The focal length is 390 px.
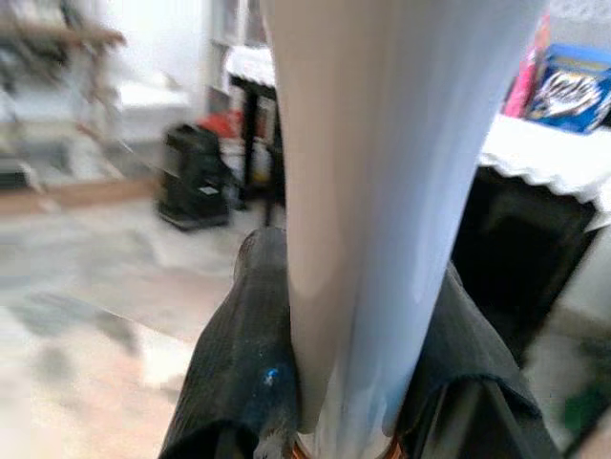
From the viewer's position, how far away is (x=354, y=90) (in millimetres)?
53

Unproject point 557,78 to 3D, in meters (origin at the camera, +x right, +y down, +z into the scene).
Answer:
(0.552, -0.333, 0.845)

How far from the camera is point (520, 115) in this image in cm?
91.3

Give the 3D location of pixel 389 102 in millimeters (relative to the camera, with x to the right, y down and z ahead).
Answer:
(11, -17, 52)

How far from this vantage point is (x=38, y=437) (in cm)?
80.4

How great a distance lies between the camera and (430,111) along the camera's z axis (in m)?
0.05

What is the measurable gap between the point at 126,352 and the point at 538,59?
1.24m

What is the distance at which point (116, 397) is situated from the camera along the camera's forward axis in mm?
900

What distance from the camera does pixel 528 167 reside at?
0.88 metres

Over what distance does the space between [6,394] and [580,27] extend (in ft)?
5.04

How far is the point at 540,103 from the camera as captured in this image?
880mm

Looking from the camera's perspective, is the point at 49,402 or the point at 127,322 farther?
the point at 127,322

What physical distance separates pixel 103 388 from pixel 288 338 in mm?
1044

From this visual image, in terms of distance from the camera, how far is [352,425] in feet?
0.21

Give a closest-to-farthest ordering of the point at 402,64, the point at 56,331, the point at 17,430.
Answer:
the point at 402,64 < the point at 17,430 < the point at 56,331

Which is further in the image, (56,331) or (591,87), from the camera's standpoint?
(56,331)

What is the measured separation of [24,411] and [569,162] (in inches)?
51.48

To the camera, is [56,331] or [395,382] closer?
[395,382]

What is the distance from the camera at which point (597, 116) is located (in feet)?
2.76

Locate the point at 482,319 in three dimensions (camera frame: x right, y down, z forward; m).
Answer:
(0.030, 0.015, 0.065)

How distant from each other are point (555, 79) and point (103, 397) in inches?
49.49

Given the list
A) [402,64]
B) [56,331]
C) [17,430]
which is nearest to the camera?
[402,64]
